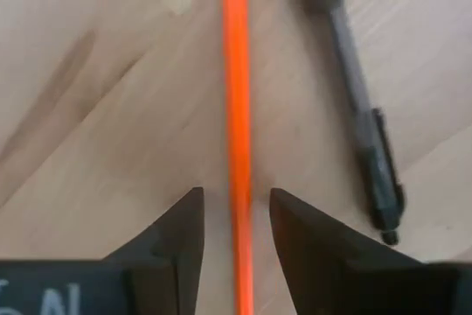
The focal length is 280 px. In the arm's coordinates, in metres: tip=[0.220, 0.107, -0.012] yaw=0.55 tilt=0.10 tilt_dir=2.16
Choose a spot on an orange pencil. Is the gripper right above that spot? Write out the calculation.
Orange pencil: pixel (237, 104)
Where the gripper would land: (229, 194)
Offset right in the image: about 0.002 m
Offset up in the image: about 0.038 m
Image right, in the arm's axes = (cos(yaw), sin(yaw)) = (cos(0.55), sin(0.55)) = (0.853, 0.523)
Image up, in the arm's axes = (-sin(yaw), cos(yaw)) = (-0.523, 0.853)
Move = offset right * image right + offset up * image up = 0.002 * (0.853, 0.523) + 0.038 * (-0.523, 0.853) = (-0.018, 0.033) m
Target = tip + move = (0.220, 0.107) + (-0.018, 0.033) = (0.202, 0.140) m
Distance to move = sqrt((-0.018)^2 + 0.033^2) = 0.038 m
Lined up (within 0.02 m)? 0.038 >= 0.02, so no
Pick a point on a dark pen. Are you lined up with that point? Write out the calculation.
Dark pen: pixel (367, 131)
Where the gripper would land: (229, 194)
Offset right in the image: about 0.051 m
Offset up in the image: about 0.028 m
Image right, in the arm's axes = (cos(yaw), sin(yaw)) = (cos(0.55), sin(0.55)) = (0.853, 0.523)
Image up, in the arm's axes = (-sin(yaw), cos(yaw)) = (-0.523, 0.853)
Move = offset right * image right + offset up * image up = 0.051 * (0.853, 0.523) + 0.028 * (-0.523, 0.853) = (0.029, 0.051) m
Target = tip + move = (0.220, 0.107) + (0.029, 0.051) = (0.249, 0.158) m
Distance to move = sqrt(0.029^2 + 0.051^2) = 0.059 m
Lined up (within 0.02 m)? 0.059 >= 0.02, so no
